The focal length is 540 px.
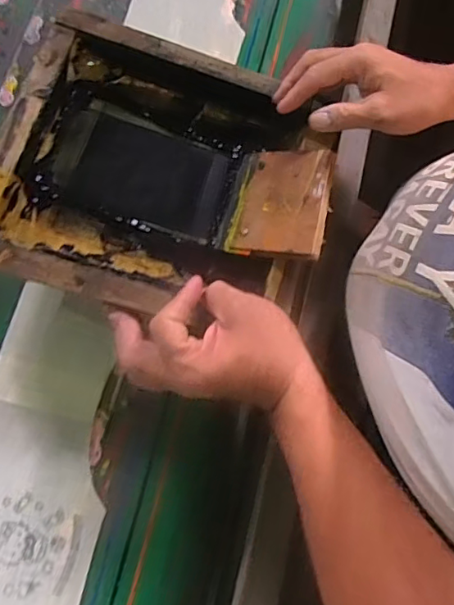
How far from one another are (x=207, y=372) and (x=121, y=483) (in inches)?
7.55

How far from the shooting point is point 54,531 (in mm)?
557

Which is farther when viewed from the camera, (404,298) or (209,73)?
(209,73)

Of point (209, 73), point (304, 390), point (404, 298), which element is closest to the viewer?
point (404, 298)

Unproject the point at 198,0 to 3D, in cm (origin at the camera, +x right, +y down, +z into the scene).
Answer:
(-3.6, -34.6, 55.9)

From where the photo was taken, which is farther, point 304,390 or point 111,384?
point 111,384

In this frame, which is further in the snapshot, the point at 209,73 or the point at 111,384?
the point at 111,384

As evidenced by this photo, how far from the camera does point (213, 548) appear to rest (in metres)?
0.599

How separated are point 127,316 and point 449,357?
0.258m

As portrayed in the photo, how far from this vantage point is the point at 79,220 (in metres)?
0.512

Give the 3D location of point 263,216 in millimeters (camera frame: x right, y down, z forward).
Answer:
(34, -82, 490)

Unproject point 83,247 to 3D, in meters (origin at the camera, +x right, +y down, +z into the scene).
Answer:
(-0.129, -0.055, 0.511)

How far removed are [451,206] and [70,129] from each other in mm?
365

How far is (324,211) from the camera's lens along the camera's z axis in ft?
1.499

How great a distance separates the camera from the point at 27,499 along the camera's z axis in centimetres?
55.8

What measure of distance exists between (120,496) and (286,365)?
222mm

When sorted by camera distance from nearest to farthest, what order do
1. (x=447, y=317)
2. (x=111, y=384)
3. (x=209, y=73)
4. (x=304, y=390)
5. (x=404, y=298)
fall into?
(x=447, y=317)
(x=404, y=298)
(x=304, y=390)
(x=209, y=73)
(x=111, y=384)

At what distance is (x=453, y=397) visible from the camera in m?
0.318

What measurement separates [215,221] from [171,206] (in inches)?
1.80

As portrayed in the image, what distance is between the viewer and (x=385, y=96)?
1.337 ft

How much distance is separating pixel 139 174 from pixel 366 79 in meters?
0.241

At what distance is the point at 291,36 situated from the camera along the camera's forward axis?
22.26 inches

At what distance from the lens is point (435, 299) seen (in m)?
0.335
